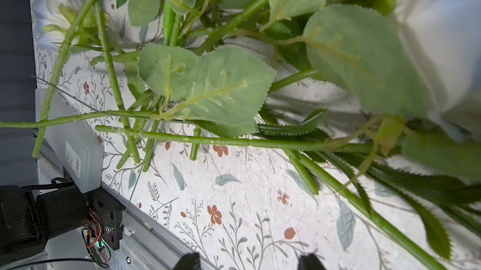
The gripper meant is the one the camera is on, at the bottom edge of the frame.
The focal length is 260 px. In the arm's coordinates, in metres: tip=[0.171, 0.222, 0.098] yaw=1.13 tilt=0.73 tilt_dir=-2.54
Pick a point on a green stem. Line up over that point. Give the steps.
Green stem: at (403, 240)
Spot straight below the gripper: (334, 194)
Error right in the picture ≈ 0.038 m
Error up in the picture ≈ -0.017 m
Picture right, in the arm's axes = (cos(yaw), sin(yaw)) = (cos(1.13), sin(1.13)) = (0.427, 0.904)
Picture up, in the arm's axes = (-sin(yaw), cos(yaw)) = (-0.904, 0.427)
Move = error right · picture right + error up · picture up = 0.038 · (0.427, 0.904) + (-0.017) · (-0.904, 0.427) = (0.032, 0.027) m
Target = tip + move = (0.171, 0.222) + (0.032, 0.027) = (0.203, 0.249) m
Distance to move = √(0.032² + 0.027²) = 0.042 m
Lined up before the move (within 0.02 m)? 0.042 ≥ 0.02, so no
